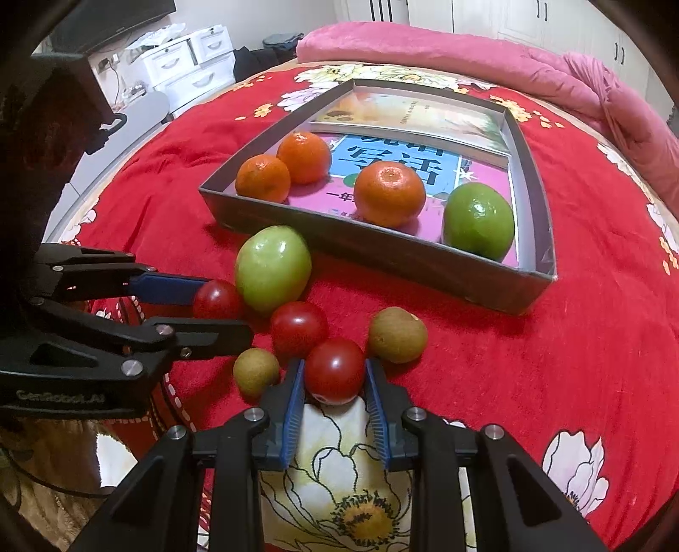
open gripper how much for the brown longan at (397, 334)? 2.7 cm.
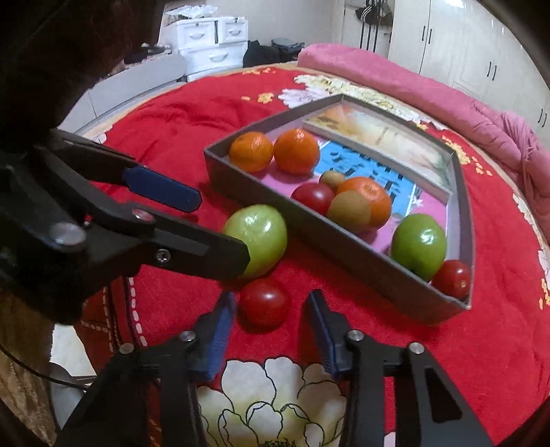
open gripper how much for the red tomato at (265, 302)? 2.6 cm.
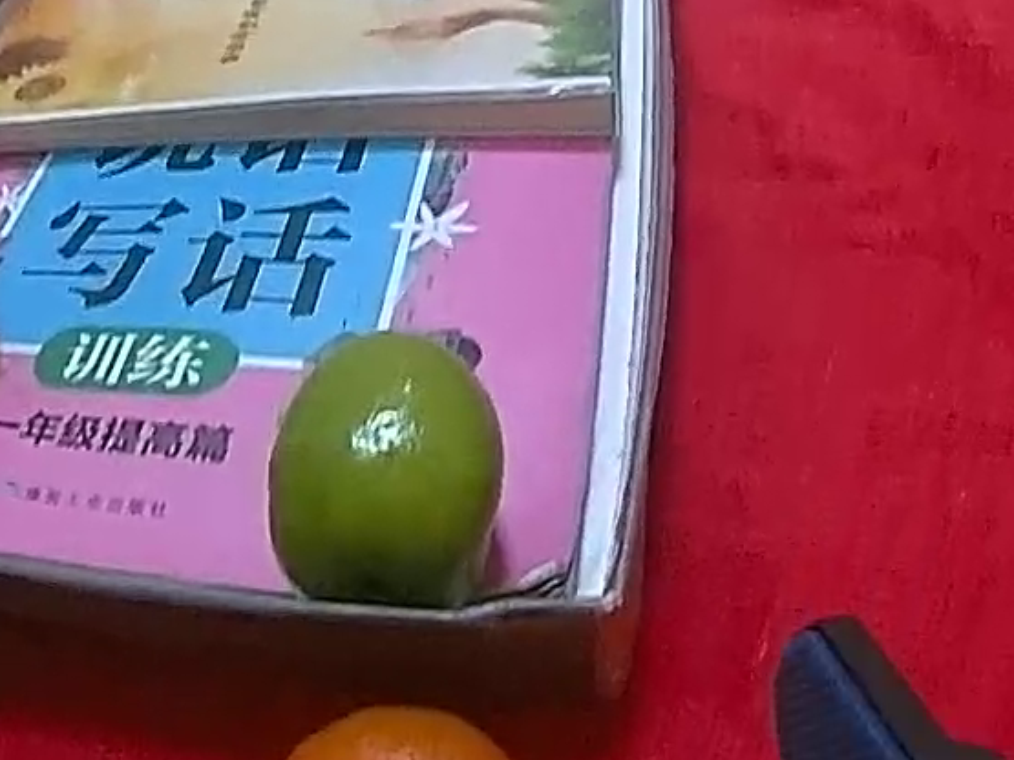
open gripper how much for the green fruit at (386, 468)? 3.8 cm.
